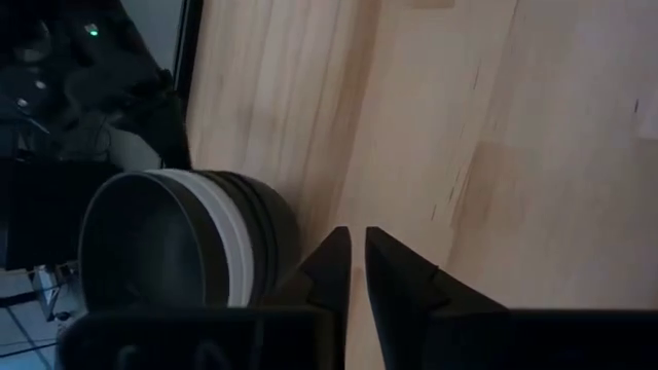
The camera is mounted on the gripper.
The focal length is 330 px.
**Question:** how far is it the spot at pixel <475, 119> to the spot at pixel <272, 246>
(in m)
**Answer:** Best guess: 0.191 metres.

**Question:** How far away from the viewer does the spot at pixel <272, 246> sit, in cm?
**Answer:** About 26.3 centimetres from the camera.

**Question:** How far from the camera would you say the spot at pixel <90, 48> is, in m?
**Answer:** Estimated at 0.223 metres.

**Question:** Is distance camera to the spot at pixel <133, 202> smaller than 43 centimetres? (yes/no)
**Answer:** Yes

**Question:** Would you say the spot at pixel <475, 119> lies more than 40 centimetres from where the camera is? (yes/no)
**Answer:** No

